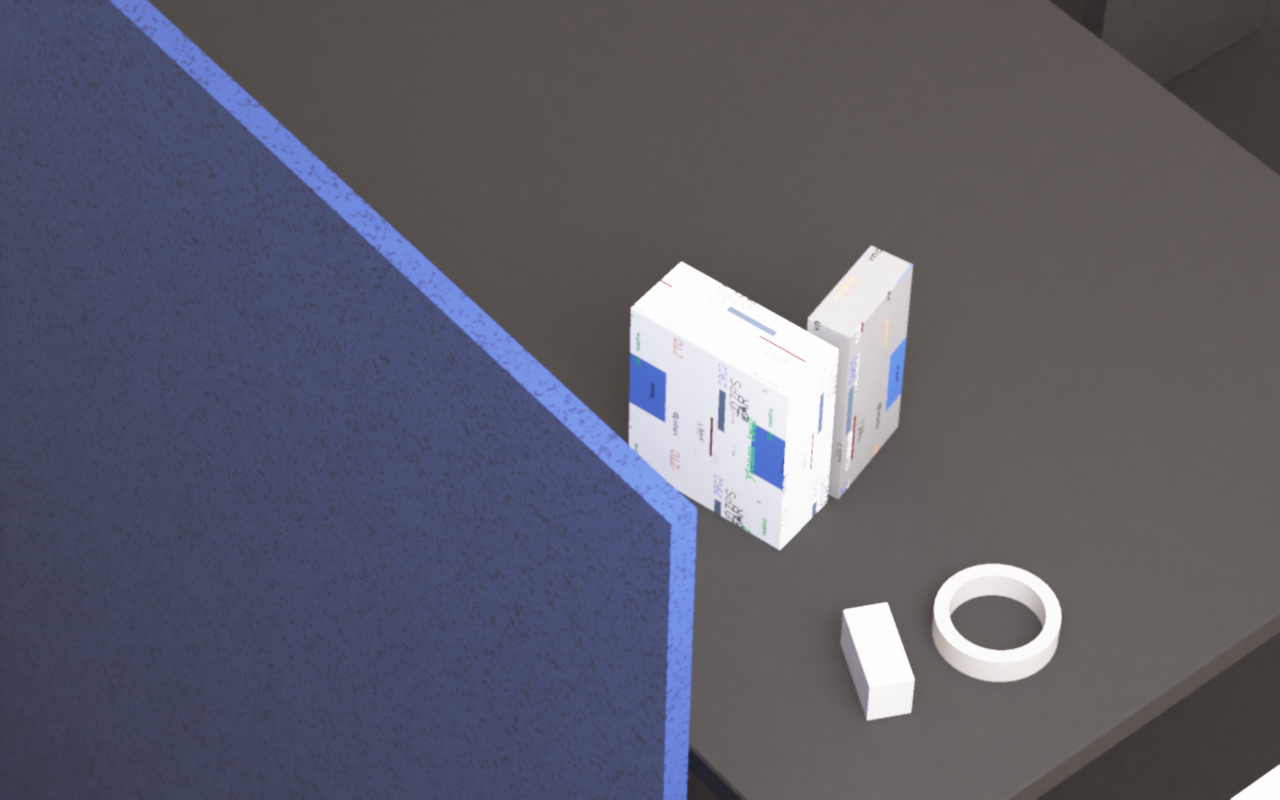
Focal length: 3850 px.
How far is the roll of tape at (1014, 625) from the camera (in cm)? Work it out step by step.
Physical span ~ 9.6 cm
Edges: (934, 614), (1058, 631)
Apparent span = sqrt((1058 - 934)**2 + (631 - 614)**2) = 125 px
Depth = focal length * physical span / apparent span = 3850 * 9.6 / 125 = 295.7 cm
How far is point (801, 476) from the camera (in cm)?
301.6
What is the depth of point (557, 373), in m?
3.180
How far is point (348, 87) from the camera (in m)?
3.412
